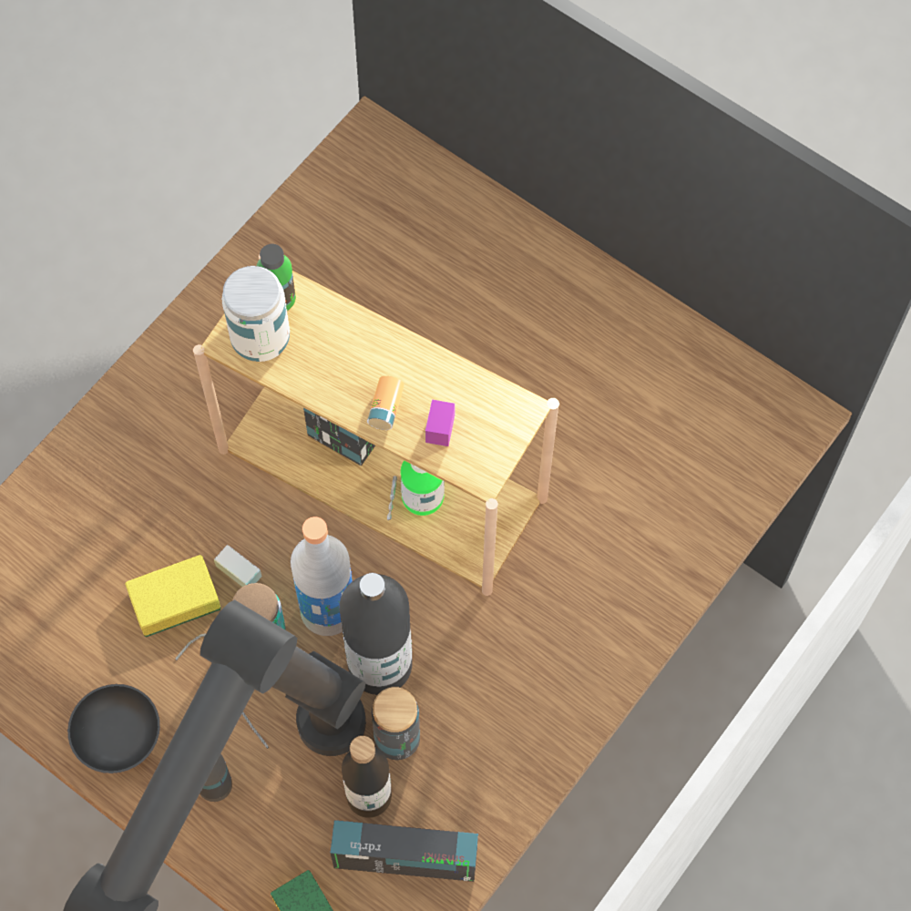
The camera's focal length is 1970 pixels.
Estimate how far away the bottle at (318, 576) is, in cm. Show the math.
Real size ≈ 7.4 cm
Edge pixels: (294, 582), (350, 570)
Size in the image = √((350 - 294)² + (582 - 570)²) = 57 px
Distance = focal length × real size / size in the image = 1970 × 7.4 / 57 = 255.8 cm
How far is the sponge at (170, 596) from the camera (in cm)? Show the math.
Real size ≈ 11.0 cm
Edge pixels: (134, 610), (211, 582)
Size in the image = √((211 - 134)² + (610 - 582)²) = 82 px
Distance = focal length × real size / size in the image = 1970 × 11.0 / 82 = 264.3 cm
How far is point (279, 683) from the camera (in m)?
2.202
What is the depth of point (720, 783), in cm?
255.1
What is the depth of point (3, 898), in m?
3.268
